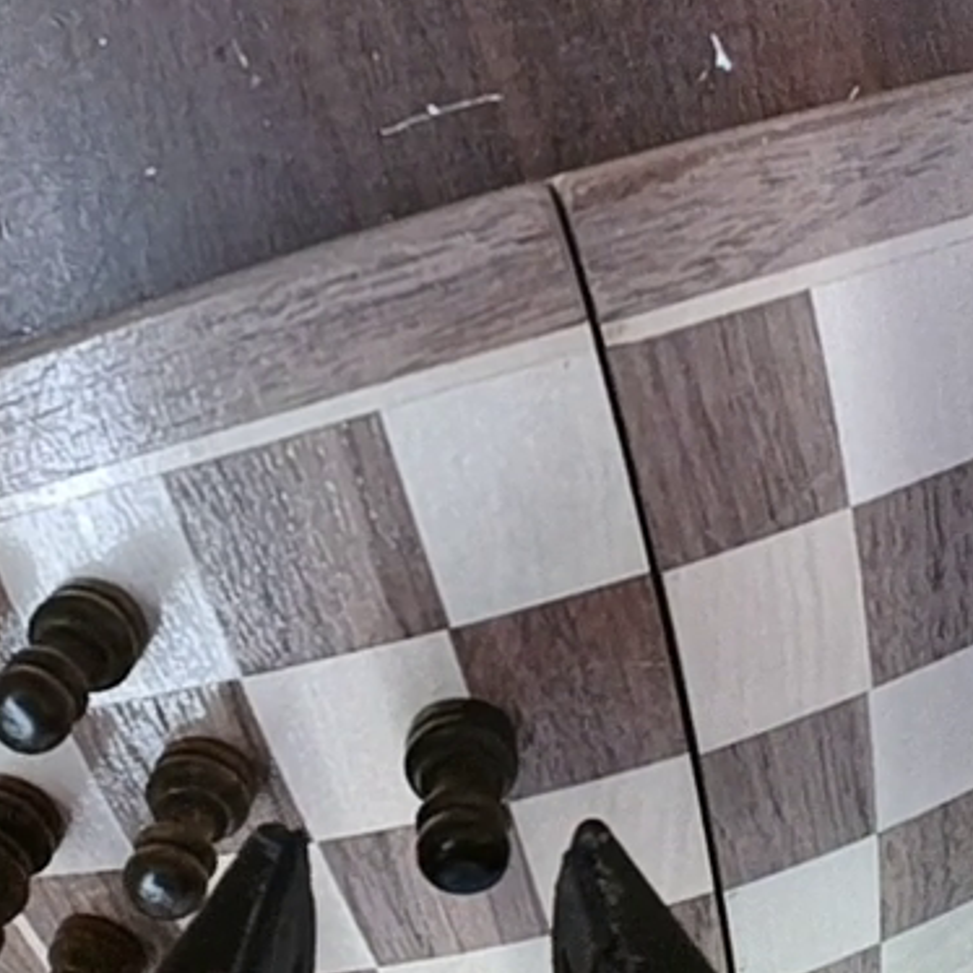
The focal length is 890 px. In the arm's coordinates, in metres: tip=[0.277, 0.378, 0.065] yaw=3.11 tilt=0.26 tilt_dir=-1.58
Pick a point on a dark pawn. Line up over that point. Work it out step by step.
Dark pawn: at (464, 784)
Where the gripper would land: (430, 861)
Error right in the image ≈ 0.004 m
Error up in the image ≈ 0.004 m
Image right, in the arm's axes = (cos(yaw), sin(yaw)) = (cos(3.11), sin(3.11)) = (-1.000, 0.032)
Image up, in the arm's axes = (-sin(yaw), cos(yaw)) = (-0.032, -1.000)
Move = error right × image right + error up × image up = 0.004 × (-1.000, 0.032) + 0.004 × (-0.032, -1.000) = (-0.004, -0.004) m
New position = tip + move = (0.277, 0.378) + (-0.004, -0.004) = (0.273, 0.374) m
Distance to move = √((-0.004)² + (-0.004)²) = 0.006 m
Lined up before the move (within 0.02 m)? 0.006 < 0.02, so yes
